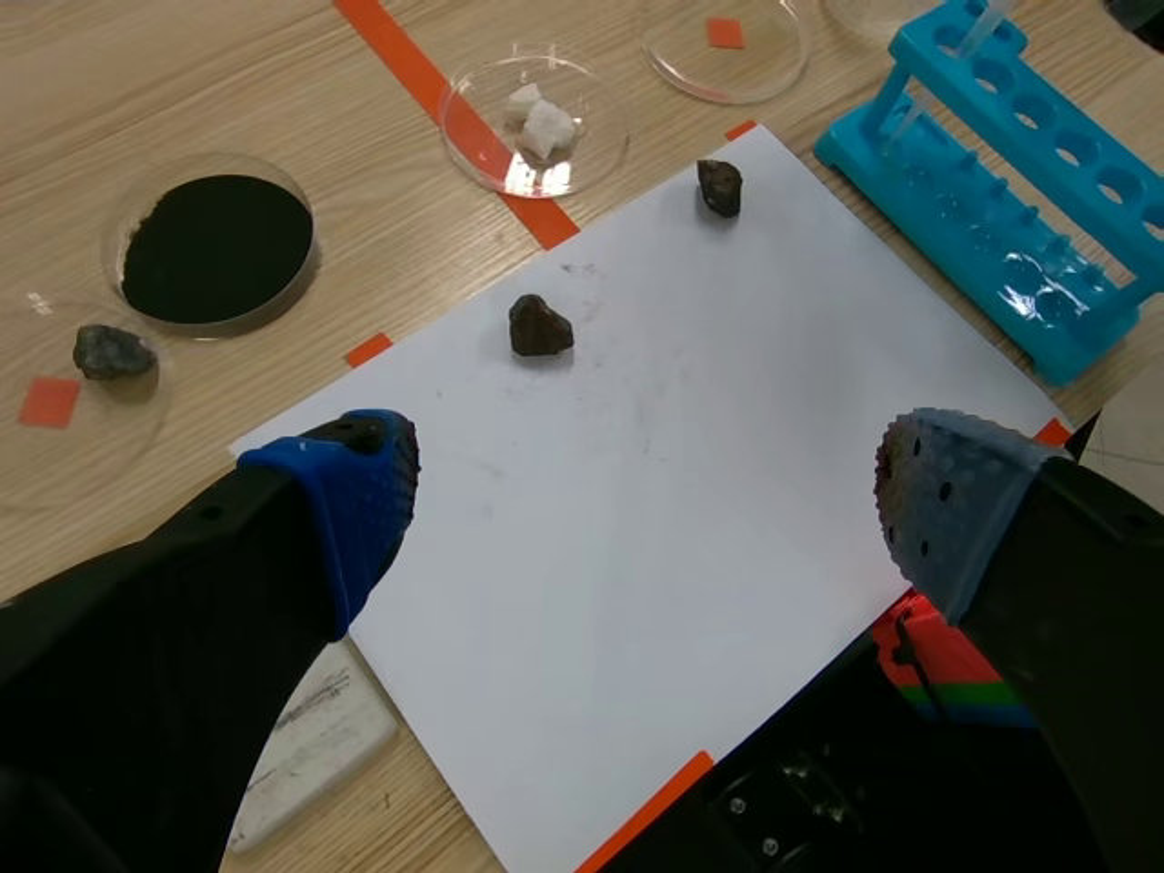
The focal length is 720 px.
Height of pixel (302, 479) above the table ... 7 inches.
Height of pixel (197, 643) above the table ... 8 inches.
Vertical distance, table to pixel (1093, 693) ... 8 inches.
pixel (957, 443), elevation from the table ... 7 inches.
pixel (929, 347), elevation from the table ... 0 inches.
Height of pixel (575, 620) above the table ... 0 inches.
